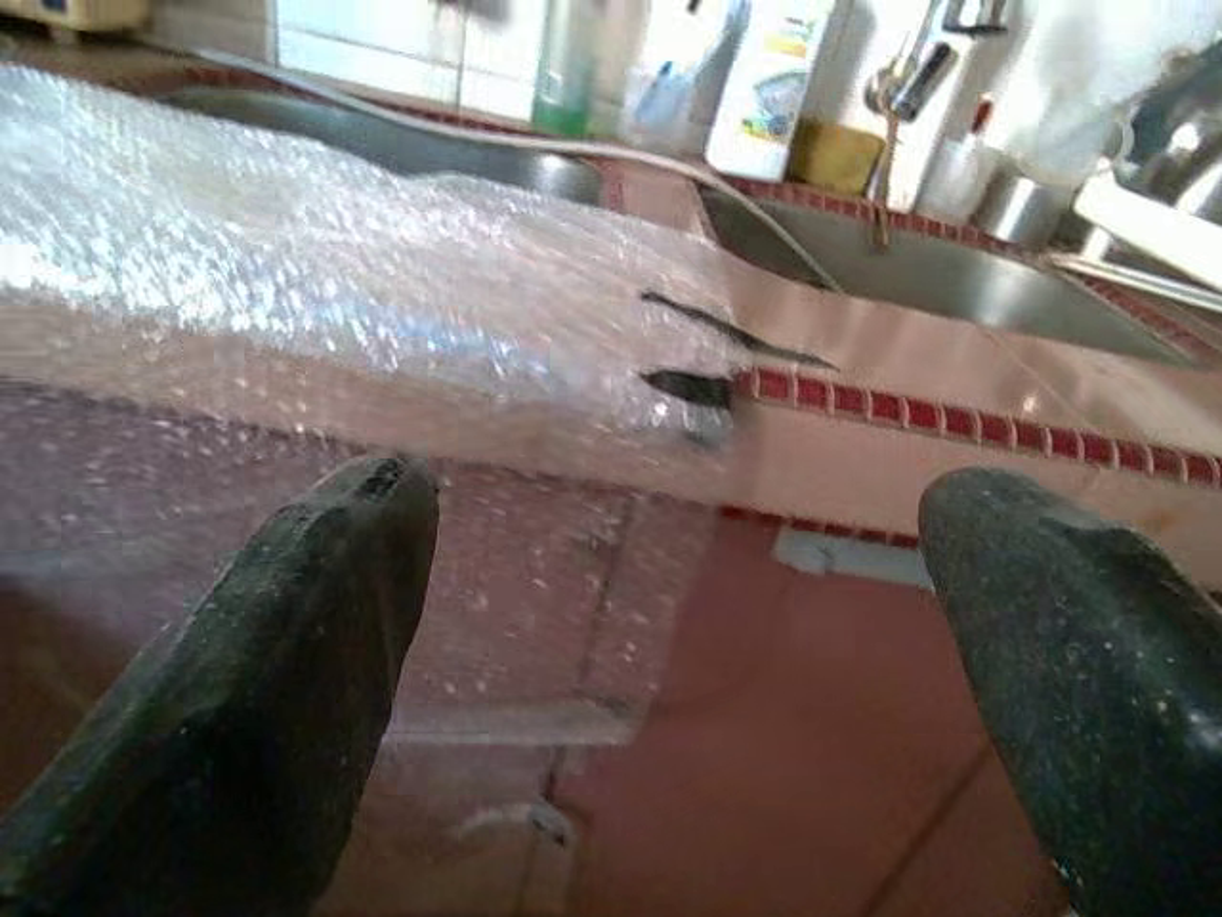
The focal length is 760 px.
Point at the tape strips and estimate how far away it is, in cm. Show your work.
Position in the image: (692, 388)
Opposite edges: (645, 380), (731, 395)
Apparent size = sqrt((731 - 645)^2 + (395 - 380)^2) = 87 px
Physical size ≈ 4.2 cm
Depth = focal length * physical size / apparent size = 760 * 4.2 / 87 = 36.7 cm
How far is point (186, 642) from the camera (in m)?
0.062
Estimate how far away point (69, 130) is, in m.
0.407
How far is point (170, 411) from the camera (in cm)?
36.1
